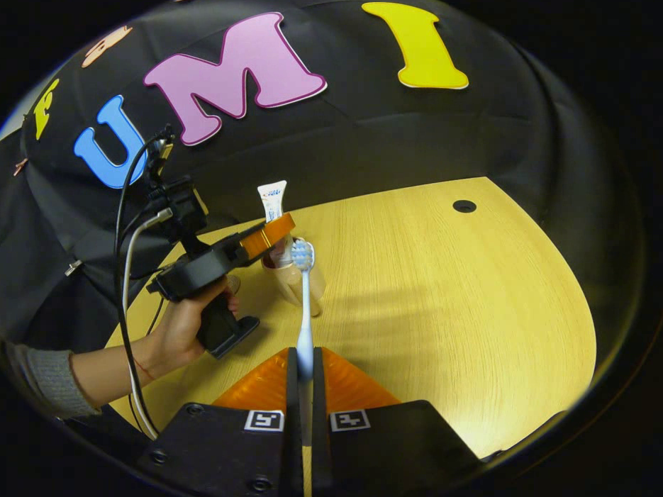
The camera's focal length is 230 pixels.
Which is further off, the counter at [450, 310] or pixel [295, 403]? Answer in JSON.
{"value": "counter at [450, 310]"}
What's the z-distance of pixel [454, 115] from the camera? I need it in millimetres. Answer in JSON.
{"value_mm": 388}
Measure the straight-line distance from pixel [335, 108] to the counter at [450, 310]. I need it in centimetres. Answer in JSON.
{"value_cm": 46.5}
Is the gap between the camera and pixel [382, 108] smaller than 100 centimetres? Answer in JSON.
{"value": true}
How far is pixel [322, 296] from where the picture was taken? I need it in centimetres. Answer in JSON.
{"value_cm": 36.7}
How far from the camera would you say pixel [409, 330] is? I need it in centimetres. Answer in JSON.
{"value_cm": 27.3}
